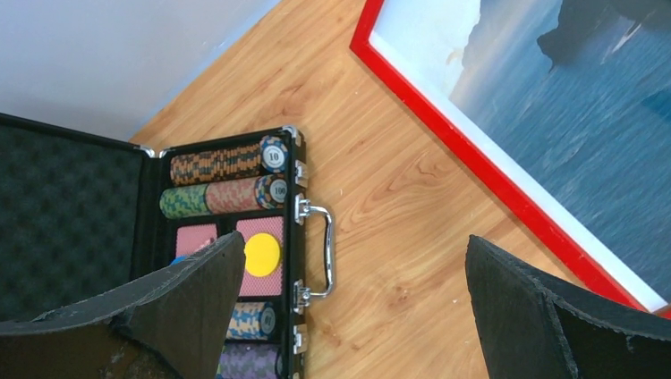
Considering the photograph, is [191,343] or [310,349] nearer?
[191,343]

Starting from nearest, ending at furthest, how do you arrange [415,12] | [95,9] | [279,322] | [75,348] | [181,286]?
[75,348] → [181,286] → [415,12] → [279,322] → [95,9]

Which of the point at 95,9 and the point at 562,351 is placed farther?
the point at 95,9

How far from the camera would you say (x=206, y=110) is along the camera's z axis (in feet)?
1.866

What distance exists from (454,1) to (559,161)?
6.99 inches

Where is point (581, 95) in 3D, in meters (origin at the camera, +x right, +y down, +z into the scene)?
(0.201, -0.077, 0.304)

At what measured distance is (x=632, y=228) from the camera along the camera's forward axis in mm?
296

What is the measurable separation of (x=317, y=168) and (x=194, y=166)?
15.5cm

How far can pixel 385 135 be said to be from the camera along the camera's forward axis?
0.452 metres

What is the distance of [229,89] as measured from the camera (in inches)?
22.10

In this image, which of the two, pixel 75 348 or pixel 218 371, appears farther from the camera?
pixel 218 371

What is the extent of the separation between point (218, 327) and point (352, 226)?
321 millimetres

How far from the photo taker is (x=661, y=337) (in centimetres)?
5.4

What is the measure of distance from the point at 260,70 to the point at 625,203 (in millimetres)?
457

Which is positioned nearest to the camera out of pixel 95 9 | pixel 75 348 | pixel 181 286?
pixel 75 348

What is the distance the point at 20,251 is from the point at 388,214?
1.300 feet

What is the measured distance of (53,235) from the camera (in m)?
0.448

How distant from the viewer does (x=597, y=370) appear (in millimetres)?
66

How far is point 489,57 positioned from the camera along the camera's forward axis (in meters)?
0.353

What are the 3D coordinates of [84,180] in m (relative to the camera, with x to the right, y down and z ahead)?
(-0.302, -0.011, 0.480)

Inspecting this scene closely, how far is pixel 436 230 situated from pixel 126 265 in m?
0.382

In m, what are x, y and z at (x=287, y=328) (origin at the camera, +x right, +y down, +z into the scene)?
(-0.049, 0.144, 0.399)

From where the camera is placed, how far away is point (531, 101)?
0.335m
